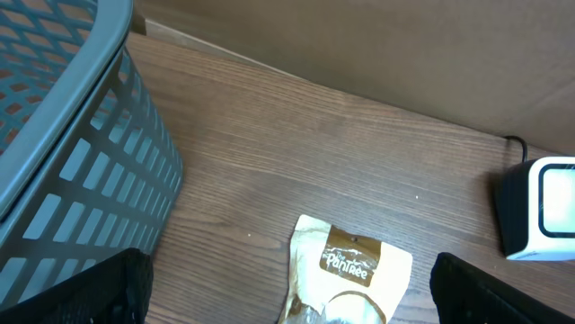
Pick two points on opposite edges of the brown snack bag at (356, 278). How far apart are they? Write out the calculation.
True size ≈ 14.8 cm
Edges: (289, 269), (407, 286)
Size in pixels = √((407 − 289)² + (286 − 269)²) = 119 px
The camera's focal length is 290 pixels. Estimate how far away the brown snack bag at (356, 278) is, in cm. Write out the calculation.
Distance from the camera = focal length × true size ÷ size in pixels = 290 × 14.8 ÷ 119 = 36.1 cm
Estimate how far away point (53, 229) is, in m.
0.170
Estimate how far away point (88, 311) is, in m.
0.070
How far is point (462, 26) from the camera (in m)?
0.326
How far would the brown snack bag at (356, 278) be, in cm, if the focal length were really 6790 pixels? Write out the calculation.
Distance from the camera = focal length × true size ÷ size in pixels = 6790 × 14.8 ÷ 119 = 844.5 cm
